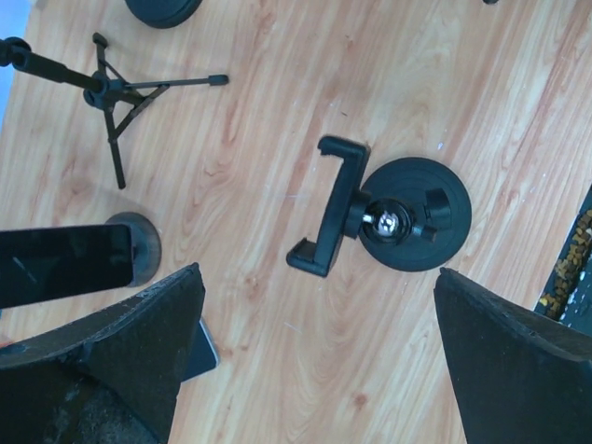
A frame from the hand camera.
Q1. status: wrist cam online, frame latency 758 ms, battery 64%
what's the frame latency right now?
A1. the frame latency is 758 ms.

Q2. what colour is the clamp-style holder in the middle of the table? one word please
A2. black

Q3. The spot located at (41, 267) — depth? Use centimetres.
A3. Estimated at 39.4 cm.

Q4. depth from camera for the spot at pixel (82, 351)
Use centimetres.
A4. It's 7.6 cm away.

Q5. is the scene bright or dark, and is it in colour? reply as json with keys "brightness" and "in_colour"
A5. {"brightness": "bright", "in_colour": true}

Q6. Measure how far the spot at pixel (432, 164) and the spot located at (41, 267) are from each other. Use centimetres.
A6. 38.4 cm

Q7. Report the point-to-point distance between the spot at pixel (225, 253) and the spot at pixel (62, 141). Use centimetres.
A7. Roughly 27.7 cm.

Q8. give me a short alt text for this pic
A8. robot gripper above stands on a wooden table

